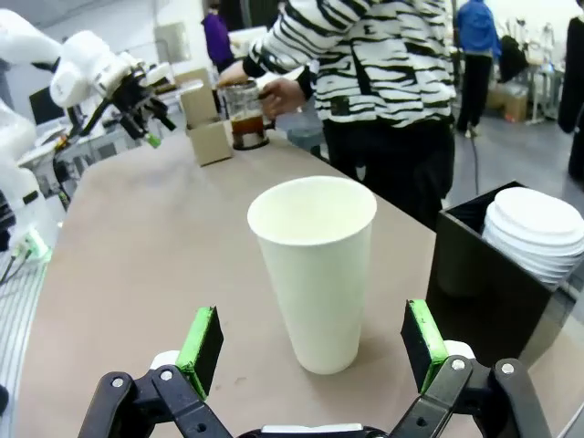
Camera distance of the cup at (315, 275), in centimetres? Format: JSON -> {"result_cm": 20.9}
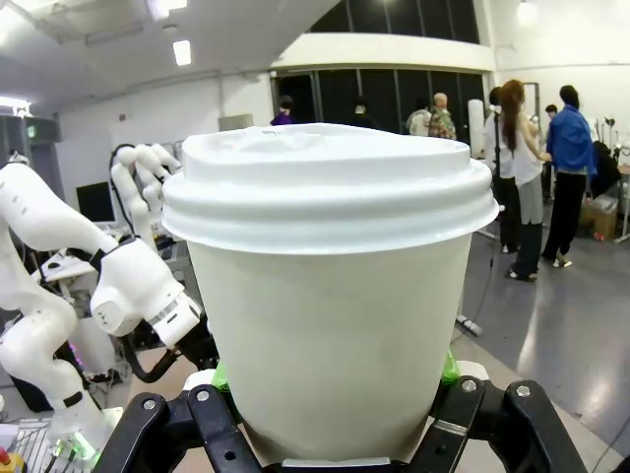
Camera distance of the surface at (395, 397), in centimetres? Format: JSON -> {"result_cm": 7.8}
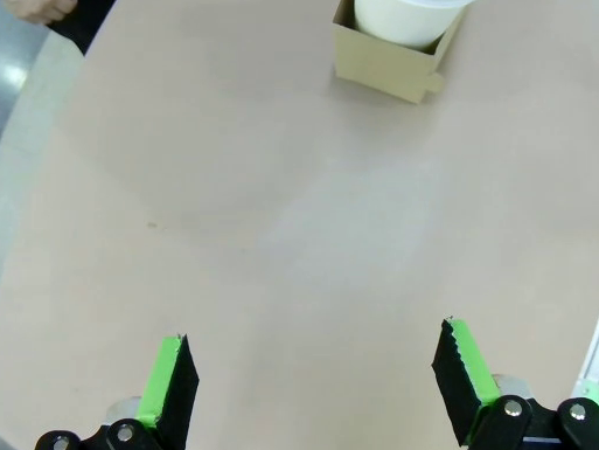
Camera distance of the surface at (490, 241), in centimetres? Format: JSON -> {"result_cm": 34.8}
